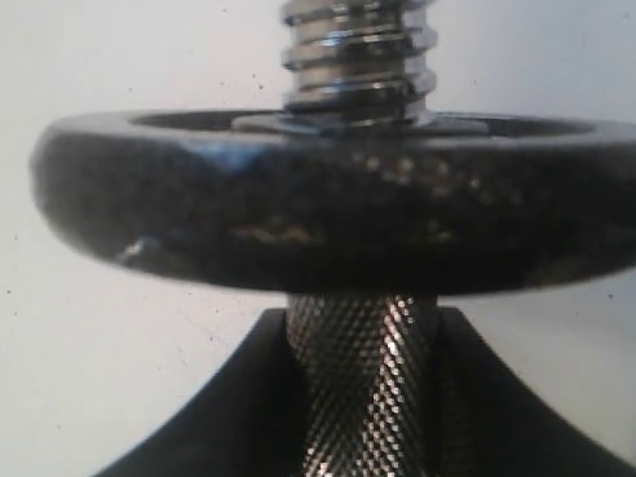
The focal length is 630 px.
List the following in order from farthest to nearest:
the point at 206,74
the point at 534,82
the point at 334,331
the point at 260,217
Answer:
the point at 206,74, the point at 534,82, the point at 334,331, the point at 260,217

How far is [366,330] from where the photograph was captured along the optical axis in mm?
90

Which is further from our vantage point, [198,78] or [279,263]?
[198,78]

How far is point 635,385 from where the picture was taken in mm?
156

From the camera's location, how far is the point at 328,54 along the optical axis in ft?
0.283

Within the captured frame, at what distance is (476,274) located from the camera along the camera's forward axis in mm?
63

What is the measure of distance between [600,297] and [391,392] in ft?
0.301

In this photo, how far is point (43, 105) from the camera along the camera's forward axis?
0.239 metres

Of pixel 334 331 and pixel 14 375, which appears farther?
pixel 14 375

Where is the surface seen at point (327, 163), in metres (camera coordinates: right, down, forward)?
(0.001, -0.007, 0.061)

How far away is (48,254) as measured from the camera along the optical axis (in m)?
0.239

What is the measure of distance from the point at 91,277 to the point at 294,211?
18.5 centimetres

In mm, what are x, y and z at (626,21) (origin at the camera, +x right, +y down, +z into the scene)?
(76, -54, 151)

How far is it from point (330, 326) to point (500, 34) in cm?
11.2

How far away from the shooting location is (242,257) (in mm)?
64

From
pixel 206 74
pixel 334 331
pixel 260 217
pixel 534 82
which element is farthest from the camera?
pixel 206 74

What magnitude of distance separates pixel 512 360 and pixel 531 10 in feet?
0.304

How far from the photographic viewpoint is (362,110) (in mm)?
86

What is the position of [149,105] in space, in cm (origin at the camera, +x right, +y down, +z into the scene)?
(-5.7, -4.5, 21.6)

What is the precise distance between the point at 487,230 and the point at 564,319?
115 mm

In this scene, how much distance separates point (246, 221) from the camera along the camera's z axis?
63mm

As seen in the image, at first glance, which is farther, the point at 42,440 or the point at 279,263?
the point at 42,440
